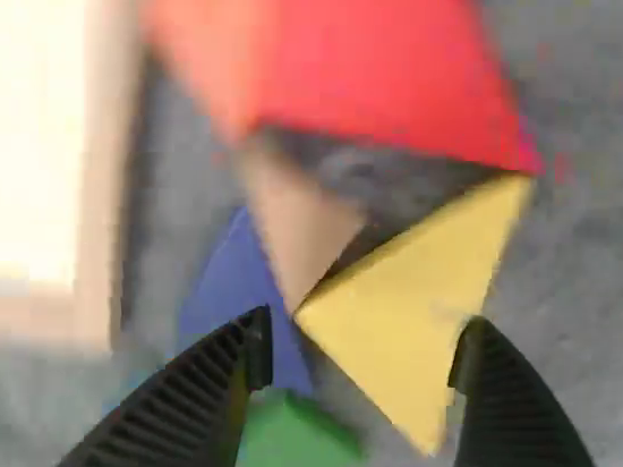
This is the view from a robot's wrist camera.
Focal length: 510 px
Give me the range from the camera to the surface at (563, 327). Use millimetres. A rough figure will do. Leave out the unit.
151

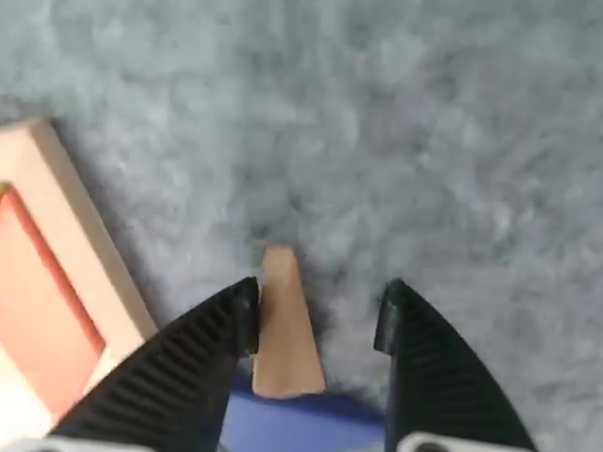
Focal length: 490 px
Give me the range from the camera to the surface at (281, 444). Use millimetres. A rough figure will do. Leave out the unit.
148

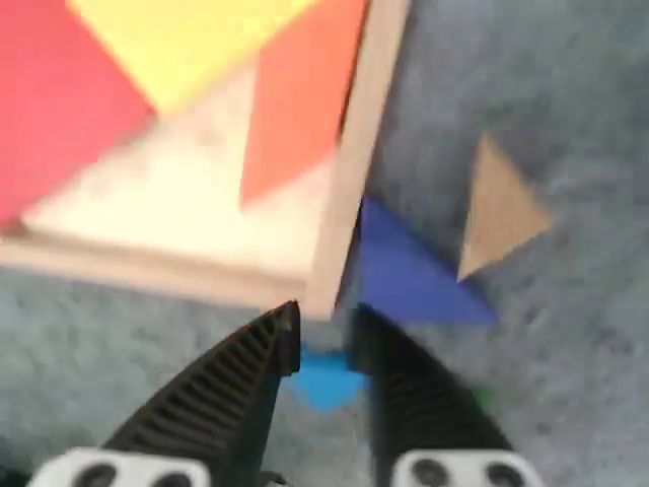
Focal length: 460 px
Give me the range from the camera to the surface at (625, 271). Use millimetres. A rough figure will do. Leave out the unit.
158

